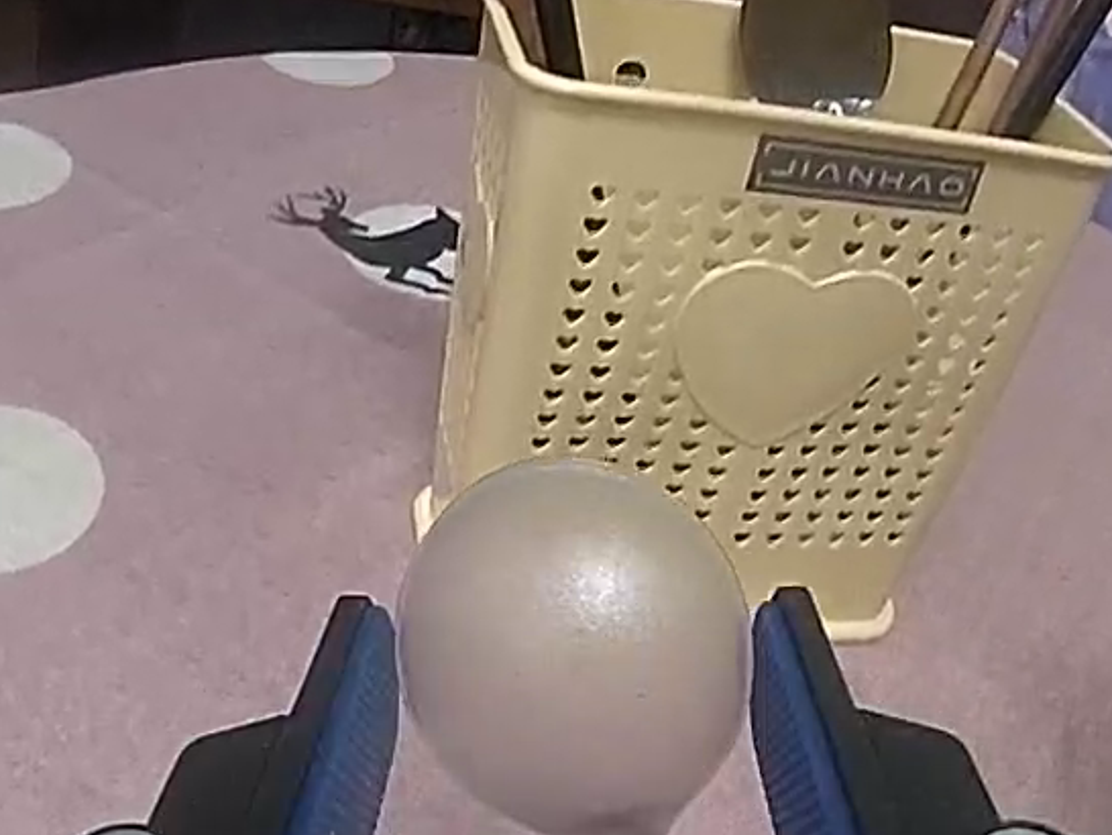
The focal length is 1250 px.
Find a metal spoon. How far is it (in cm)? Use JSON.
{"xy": [815, 11], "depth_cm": 29.0}
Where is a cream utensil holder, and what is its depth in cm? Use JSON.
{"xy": [781, 314], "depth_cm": 26.9}
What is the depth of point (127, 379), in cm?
37.4
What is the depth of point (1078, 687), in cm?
33.6
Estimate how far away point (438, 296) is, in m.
0.455
